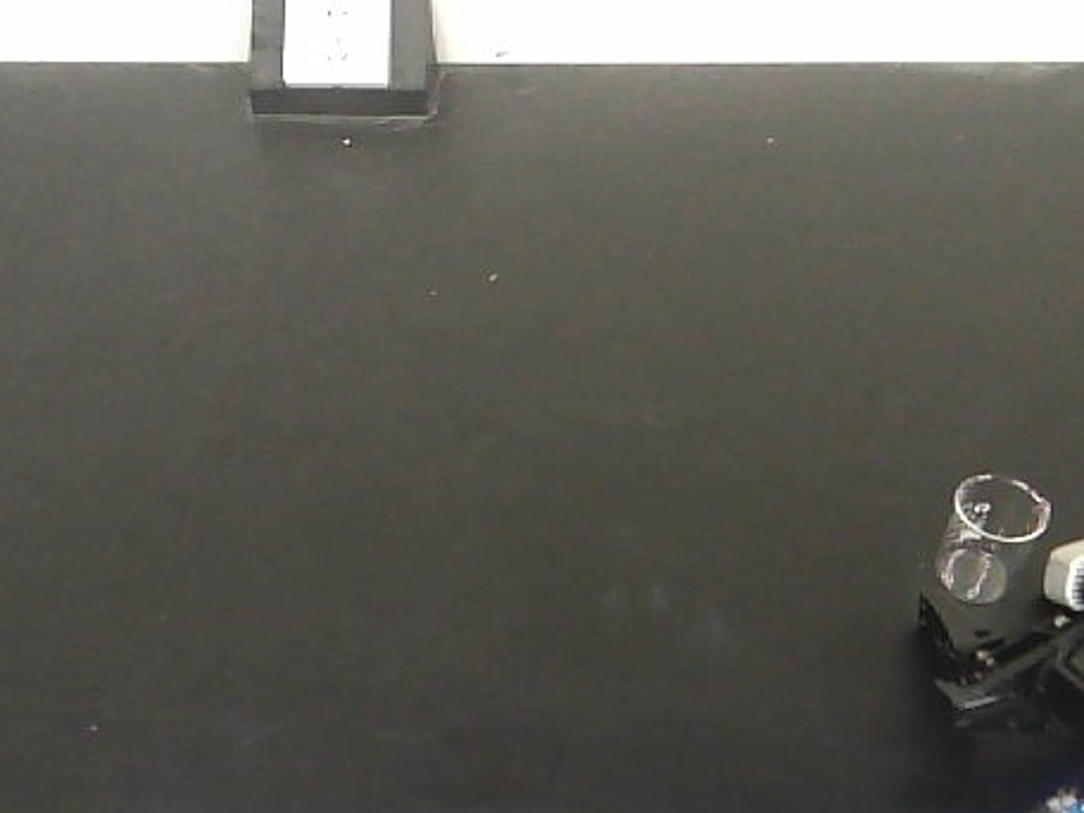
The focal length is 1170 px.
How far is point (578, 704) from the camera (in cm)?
61.0
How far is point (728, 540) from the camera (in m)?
0.68
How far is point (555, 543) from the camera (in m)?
0.69
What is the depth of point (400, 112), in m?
0.97
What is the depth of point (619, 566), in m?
0.67
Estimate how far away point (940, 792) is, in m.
0.58
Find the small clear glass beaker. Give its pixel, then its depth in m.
(992, 514), 0.652 m
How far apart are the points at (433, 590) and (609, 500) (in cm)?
12.2
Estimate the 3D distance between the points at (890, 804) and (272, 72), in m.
0.78
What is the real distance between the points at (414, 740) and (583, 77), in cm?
69.1
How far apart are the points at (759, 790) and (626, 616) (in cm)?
12.7
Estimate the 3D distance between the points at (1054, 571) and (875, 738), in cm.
13.6
